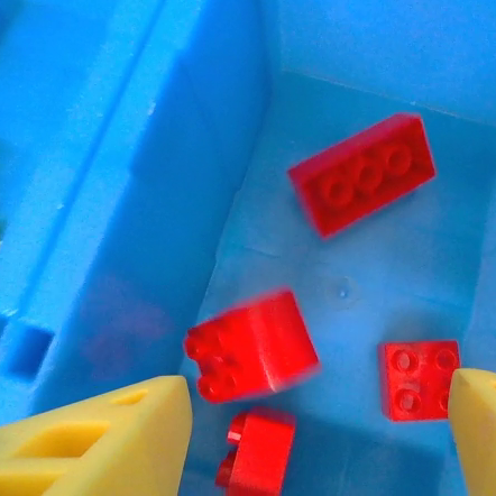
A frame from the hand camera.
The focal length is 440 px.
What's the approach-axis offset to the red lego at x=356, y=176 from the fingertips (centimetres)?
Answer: 10.5 centimetres
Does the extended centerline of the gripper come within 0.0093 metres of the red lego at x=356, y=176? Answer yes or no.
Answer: no
